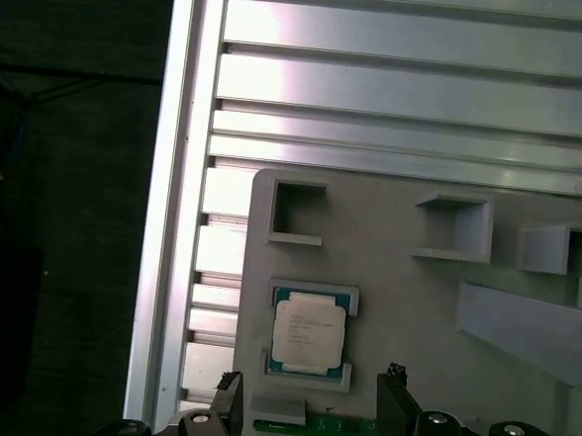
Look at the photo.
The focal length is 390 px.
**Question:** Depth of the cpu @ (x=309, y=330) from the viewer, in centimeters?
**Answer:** 23.9cm

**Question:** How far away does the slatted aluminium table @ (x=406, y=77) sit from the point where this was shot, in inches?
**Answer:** 10.6in

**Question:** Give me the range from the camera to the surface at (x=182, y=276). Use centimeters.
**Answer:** 26.4cm

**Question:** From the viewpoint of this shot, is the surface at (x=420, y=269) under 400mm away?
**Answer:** yes

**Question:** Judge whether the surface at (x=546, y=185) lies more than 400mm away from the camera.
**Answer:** no

